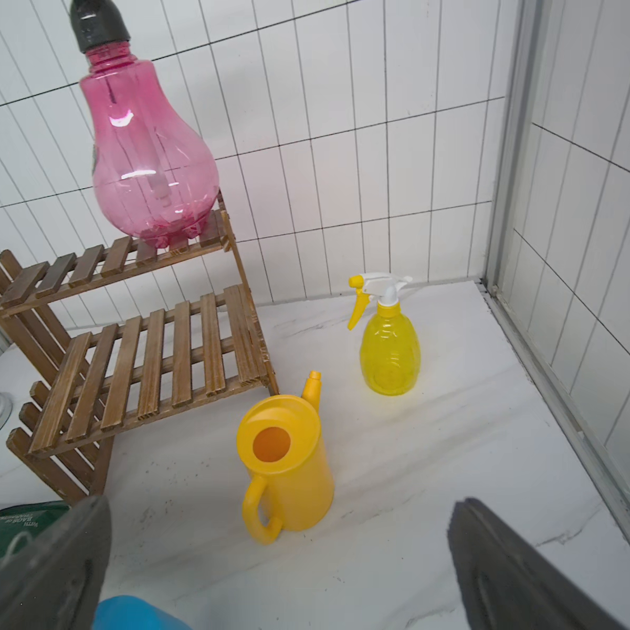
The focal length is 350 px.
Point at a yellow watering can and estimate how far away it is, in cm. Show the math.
Location: (279, 440)
Edges: (244, 463), (325, 453)
Span in the image = √((325 - 244)² + (463 - 453)²) = 82 px
Actual span ≈ 8.4 cm
Distance = focal length · actual span / span in the image = 350 · 8.4 / 82 = 35.9 cm
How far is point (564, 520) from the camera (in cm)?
37.0
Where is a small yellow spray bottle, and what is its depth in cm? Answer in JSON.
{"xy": [391, 350], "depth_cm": 48.9}
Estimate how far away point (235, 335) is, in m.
0.478
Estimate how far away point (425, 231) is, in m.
0.695
